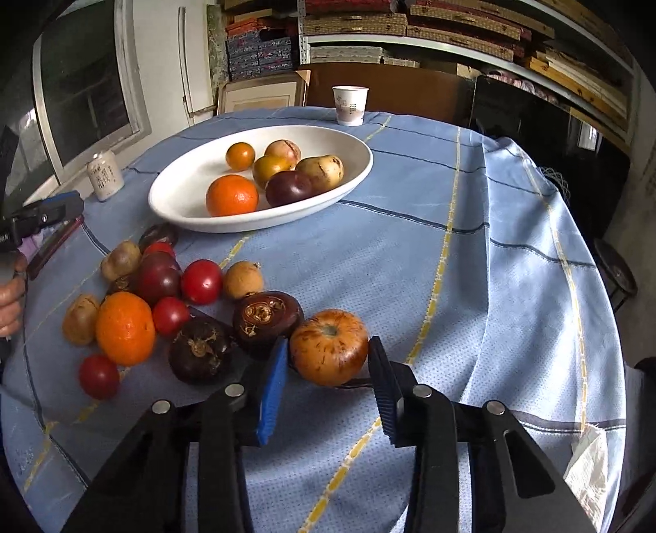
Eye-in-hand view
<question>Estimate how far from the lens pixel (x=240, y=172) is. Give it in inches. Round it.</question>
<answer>around 11 inches</answer>
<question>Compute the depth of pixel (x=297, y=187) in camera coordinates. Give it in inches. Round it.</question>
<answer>around 8 inches</answer>
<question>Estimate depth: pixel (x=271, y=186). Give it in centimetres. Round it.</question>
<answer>around 20 centimetres</answer>
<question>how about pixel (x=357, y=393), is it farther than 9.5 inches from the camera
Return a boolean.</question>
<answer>false</answer>
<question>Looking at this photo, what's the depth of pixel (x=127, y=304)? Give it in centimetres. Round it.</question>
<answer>around 12 centimetres</answer>
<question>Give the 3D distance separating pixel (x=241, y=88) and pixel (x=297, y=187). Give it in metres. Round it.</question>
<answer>around 1.57 metres</answer>
